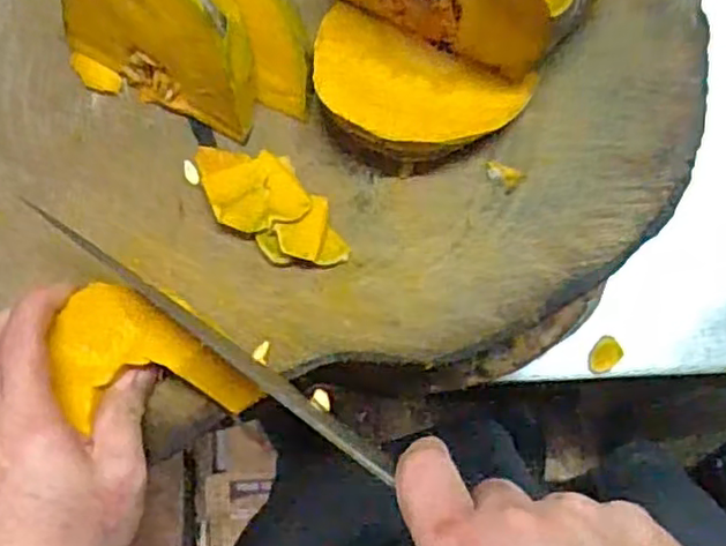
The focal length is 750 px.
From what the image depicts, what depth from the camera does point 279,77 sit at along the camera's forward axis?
38.0cm

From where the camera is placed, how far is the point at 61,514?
32.1 cm

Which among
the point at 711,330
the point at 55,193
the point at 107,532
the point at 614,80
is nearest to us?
the point at 107,532

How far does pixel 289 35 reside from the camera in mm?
367

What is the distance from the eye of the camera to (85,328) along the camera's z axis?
0.356 metres

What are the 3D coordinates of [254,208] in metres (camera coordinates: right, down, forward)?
(-0.054, -0.032, 0.376)

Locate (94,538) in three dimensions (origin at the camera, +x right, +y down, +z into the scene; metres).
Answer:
(-0.118, 0.117, 0.328)

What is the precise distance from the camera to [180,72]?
1.219 feet

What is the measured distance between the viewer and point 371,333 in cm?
37.6

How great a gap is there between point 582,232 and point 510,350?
13.1cm

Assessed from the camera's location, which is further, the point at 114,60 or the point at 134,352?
the point at 114,60

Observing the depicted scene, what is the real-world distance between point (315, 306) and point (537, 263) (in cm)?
11.3

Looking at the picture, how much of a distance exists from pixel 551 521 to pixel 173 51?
27.0cm

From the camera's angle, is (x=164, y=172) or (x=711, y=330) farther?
(x=711, y=330)

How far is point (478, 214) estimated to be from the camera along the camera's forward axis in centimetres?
37.6

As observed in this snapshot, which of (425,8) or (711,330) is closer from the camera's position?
(425,8)

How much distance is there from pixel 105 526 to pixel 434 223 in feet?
0.686

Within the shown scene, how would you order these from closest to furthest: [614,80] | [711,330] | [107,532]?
[107,532] < [614,80] < [711,330]

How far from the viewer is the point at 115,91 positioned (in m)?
0.402

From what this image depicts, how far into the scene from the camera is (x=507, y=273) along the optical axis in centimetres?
36.9

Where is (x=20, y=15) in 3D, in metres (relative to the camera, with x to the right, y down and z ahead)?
(-0.190, -0.143, 0.415)

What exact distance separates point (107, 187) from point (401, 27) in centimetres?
17.6

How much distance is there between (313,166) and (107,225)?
0.376ft
